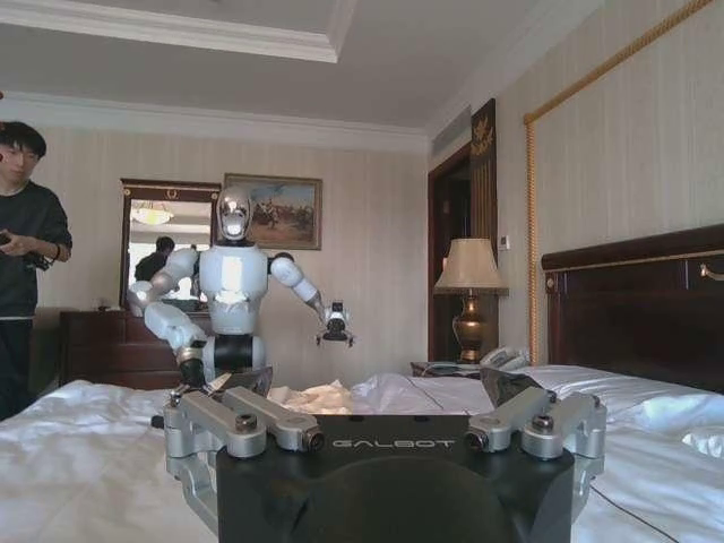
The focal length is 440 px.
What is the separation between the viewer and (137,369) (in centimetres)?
301.9

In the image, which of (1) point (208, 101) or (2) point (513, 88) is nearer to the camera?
(2) point (513, 88)

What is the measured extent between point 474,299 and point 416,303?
1314 millimetres

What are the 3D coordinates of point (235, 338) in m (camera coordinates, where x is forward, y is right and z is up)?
(1.936, -0.528, -0.278)

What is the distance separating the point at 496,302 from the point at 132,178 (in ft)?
9.439

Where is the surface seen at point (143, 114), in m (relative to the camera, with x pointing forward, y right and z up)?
(3.545, -1.722, 1.293)

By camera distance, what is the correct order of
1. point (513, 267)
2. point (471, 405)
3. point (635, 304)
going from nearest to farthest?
point (471, 405) → point (635, 304) → point (513, 267)

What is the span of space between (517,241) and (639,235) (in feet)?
2.820

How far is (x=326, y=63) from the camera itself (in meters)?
2.908

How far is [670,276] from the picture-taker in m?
1.524

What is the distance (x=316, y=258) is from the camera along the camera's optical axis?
3.771 metres

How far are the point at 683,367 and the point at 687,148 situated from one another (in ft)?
2.477

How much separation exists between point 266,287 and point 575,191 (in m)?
1.506

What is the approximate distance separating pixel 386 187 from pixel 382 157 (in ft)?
0.873

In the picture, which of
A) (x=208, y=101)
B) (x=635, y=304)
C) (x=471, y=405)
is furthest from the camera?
(x=208, y=101)

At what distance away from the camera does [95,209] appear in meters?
3.406

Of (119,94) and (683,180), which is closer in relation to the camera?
(683,180)

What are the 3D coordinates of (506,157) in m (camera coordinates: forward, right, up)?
(2.712, 0.915, 0.721)

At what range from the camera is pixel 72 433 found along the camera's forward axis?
3.583 ft

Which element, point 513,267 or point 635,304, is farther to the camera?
point 513,267

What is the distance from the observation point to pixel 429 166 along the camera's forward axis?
3997mm

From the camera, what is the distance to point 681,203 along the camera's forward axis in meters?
1.552

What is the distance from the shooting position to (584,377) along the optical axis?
5.380ft
